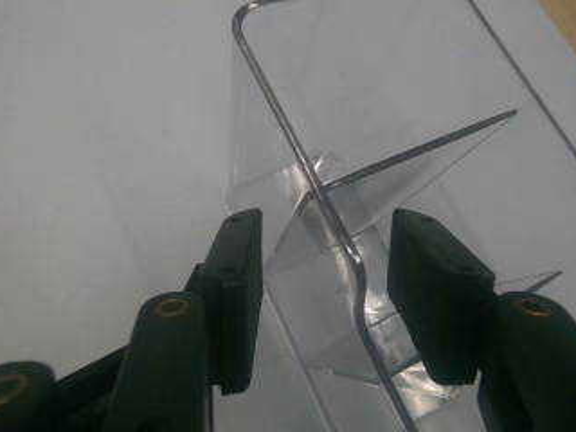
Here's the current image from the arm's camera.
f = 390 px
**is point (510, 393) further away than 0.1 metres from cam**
no

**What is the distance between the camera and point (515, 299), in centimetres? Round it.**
roughly 7 centimetres

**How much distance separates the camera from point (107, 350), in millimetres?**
roughly 149 millimetres

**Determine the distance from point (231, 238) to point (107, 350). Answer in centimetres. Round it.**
roughly 10 centimetres

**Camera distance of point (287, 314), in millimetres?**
roughly 162 millimetres

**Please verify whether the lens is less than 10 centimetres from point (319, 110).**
no

